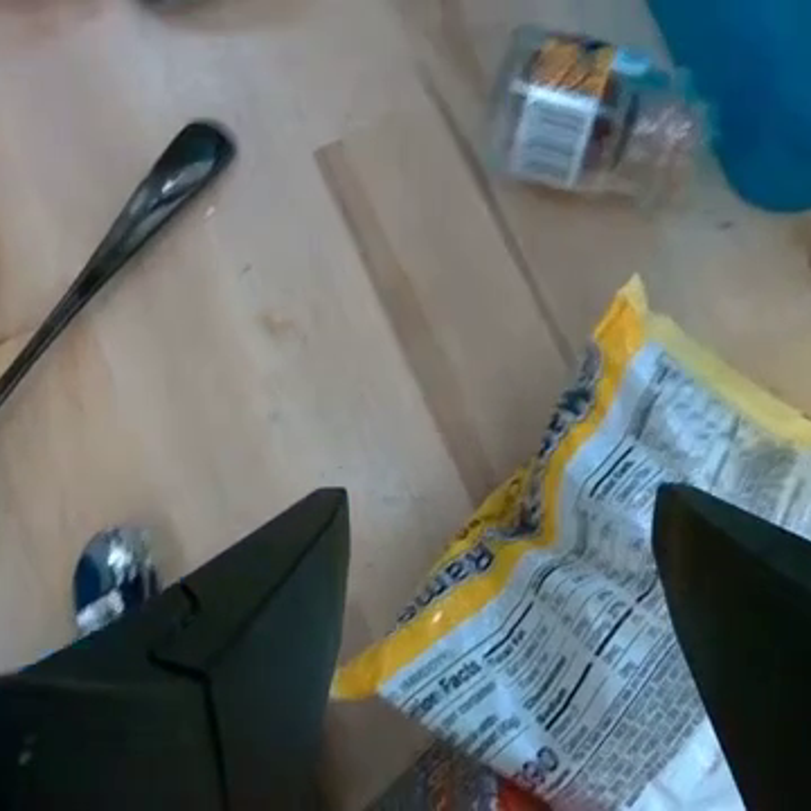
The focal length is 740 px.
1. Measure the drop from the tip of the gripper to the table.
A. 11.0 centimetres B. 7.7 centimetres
A
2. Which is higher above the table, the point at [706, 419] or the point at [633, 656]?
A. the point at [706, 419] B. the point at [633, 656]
B
